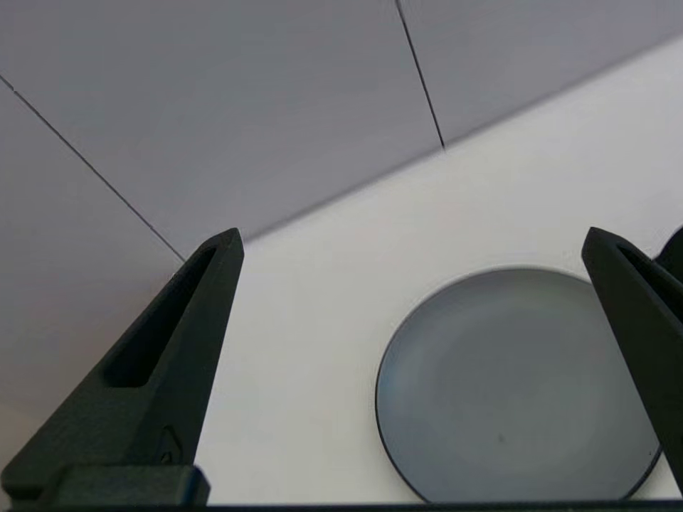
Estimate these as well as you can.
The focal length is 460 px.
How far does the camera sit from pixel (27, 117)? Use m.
0.508 m
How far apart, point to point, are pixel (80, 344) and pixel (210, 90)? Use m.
0.456 m
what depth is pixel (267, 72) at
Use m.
0.521 m
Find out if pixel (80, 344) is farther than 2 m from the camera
no
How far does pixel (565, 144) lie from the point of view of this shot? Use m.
0.535 m
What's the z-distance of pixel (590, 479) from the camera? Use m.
0.295 m
